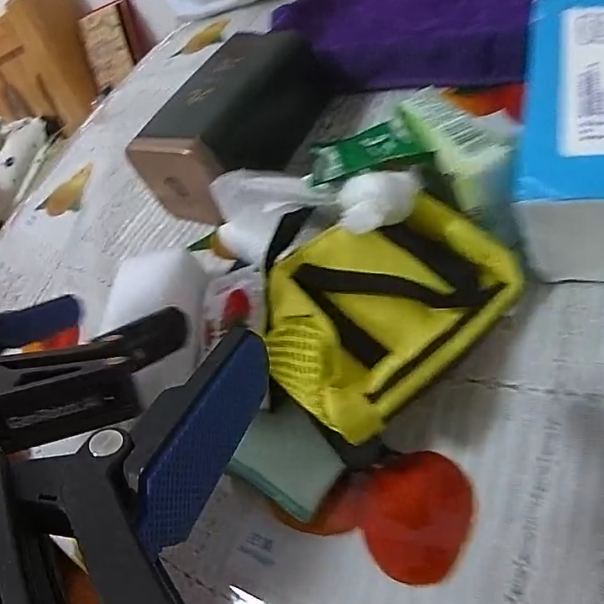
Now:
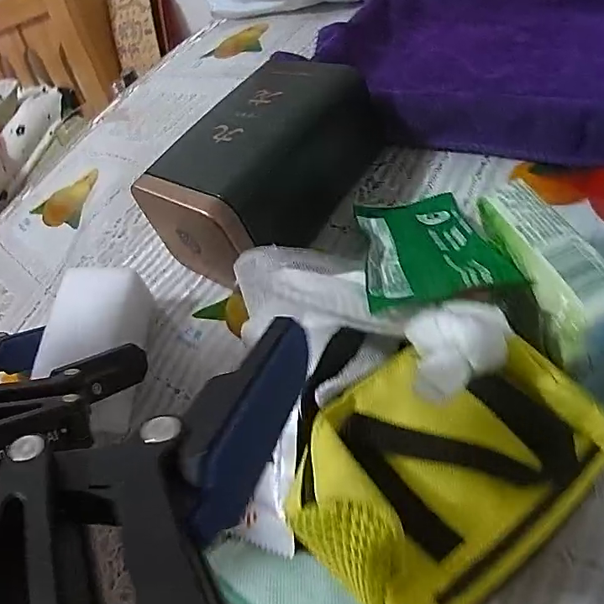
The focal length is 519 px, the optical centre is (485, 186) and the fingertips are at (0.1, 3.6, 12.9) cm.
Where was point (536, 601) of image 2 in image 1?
[471, 427]
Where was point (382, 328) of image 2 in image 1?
[321, 200]
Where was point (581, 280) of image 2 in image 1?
[469, 142]
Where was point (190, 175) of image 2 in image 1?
[172, 129]
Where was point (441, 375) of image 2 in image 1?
[359, 218]
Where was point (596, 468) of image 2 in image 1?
[505, 297]
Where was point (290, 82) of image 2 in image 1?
[248, 50]
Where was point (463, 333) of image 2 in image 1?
[376, 185]
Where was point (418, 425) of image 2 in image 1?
[350, 267]
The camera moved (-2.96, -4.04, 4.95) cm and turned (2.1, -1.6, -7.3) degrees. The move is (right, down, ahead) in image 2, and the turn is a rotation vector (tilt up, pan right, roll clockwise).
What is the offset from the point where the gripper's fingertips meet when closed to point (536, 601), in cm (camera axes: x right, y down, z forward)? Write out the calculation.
In image 1: (471, 427)
Lens distortion: too large to triangulate
Estimated depth ~ 12.9 cm
Right of the camera ~ 1.7 cm
Down from the camera ~ 13.6 cm
Offset = (right, down, depth) - fingertips = (1.7, 13.6, 12.9) - (0.1, 3.6, 12.9) = (1.6, 10.0, 0.0) cm
If I closed now, would that point be between the fingertips? no
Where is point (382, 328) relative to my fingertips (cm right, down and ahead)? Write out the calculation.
In image 1: (321, 200)
Lens distortion: small
Corrected for the turn = (321, 200) rotated by (-2.1, 1.6, 7.3) degrees = (335, 199)
Parallax in y = 199 - 328 = -129 px
Pixels from centre = 199 - 186 = 13 px
Depth = (focal length * move down - pixels from centre * move ahead) / parallax = (519 * (-4.04) - 13 * 4.95) / (-129) = (-2096.76 - 64.35) / (-129) = -2161.11 / (-129) = 16.8 cm
Right of the camera ~ -3.5 cm
Down from the camera ~ 4.7 cm
Offset = (right, down, depth) - fingertips = (-3.5, 4.7, 16.8) - (0.1, 3.6, 12.9) = (-3.6, 1.1, 3.9) cm
If I closed now, would that point be between the fingertips? no
